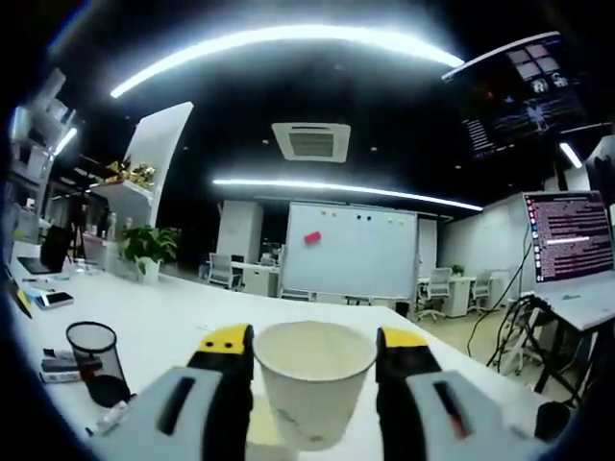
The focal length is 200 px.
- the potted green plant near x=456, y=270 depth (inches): 136.0
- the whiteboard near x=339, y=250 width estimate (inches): 23.1
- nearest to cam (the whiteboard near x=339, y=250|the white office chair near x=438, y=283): whiteboard
